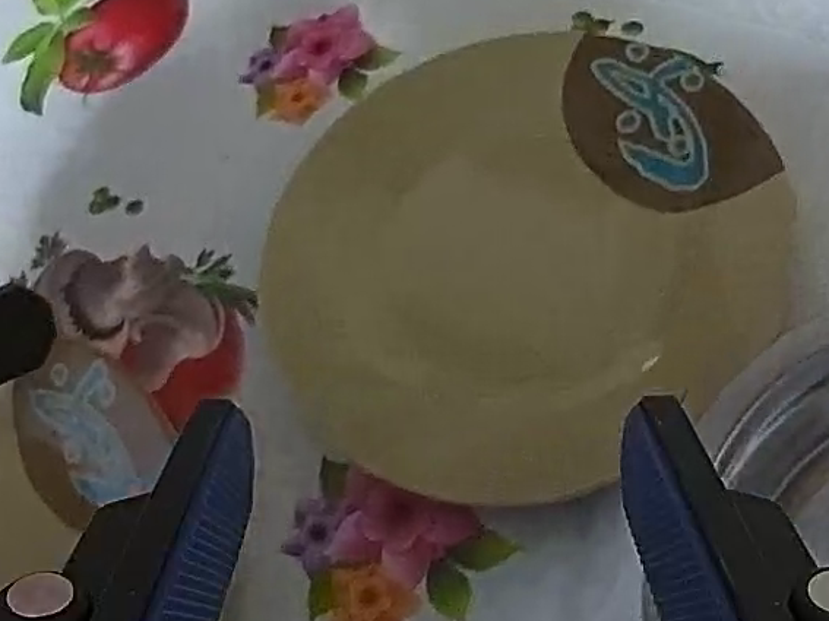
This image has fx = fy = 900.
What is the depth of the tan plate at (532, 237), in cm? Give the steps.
Actual size ≈ 14.9 cm
Edges: (313, 432), (729, 93)
Size in pixels = √((729 - 313)² + (432 - 93)²) = 537 px
Distance from the camera = focal length × actual size / size in pixels = 900 × 14.9 / 537 = 25.0 cm
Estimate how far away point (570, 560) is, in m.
0.20
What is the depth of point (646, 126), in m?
0.26
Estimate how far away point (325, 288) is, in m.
0.25
